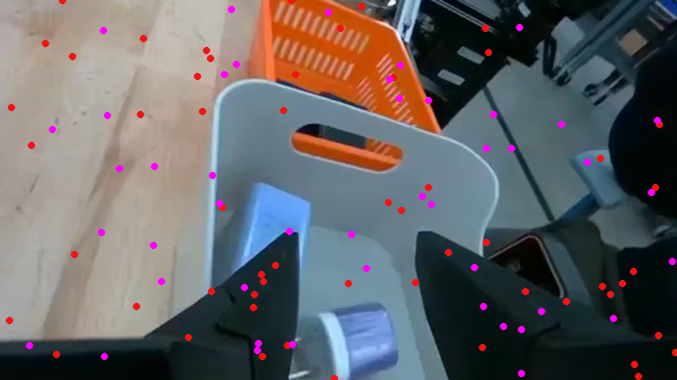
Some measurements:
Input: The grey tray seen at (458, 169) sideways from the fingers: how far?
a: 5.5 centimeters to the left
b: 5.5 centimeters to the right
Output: b
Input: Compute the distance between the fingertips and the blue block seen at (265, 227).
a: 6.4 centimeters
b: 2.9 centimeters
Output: a
